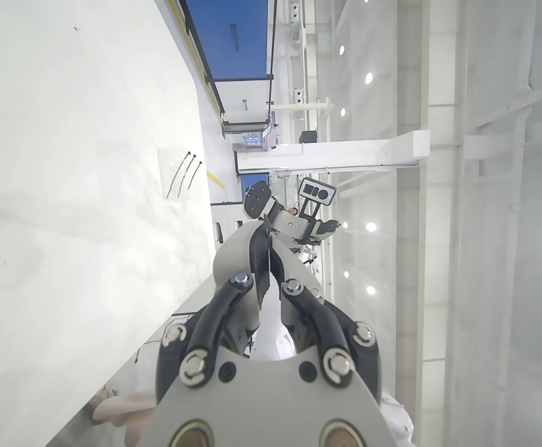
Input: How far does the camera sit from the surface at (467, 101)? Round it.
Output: 2.0 m
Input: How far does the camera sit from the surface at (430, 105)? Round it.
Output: 2.2 m
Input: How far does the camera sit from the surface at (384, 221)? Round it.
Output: 3.3 m
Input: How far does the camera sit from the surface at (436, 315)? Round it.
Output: 2.5 m
